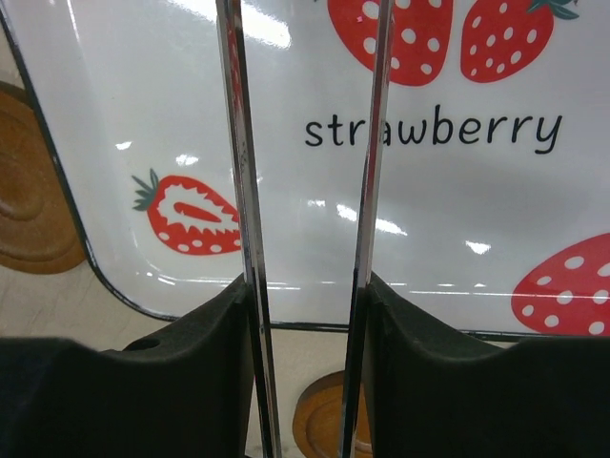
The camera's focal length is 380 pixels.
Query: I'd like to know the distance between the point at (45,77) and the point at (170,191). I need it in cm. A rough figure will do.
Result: Roughly 7 centimetres
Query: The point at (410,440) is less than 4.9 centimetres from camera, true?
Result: No
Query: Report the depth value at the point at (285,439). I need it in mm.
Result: Roughly 281 millimetres
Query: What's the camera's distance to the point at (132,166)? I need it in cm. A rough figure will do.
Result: Roughly 19 centimetres
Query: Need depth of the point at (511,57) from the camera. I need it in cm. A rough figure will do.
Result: Roughly 15 centimetres
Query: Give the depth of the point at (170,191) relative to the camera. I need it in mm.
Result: Roughly 192 millimetres
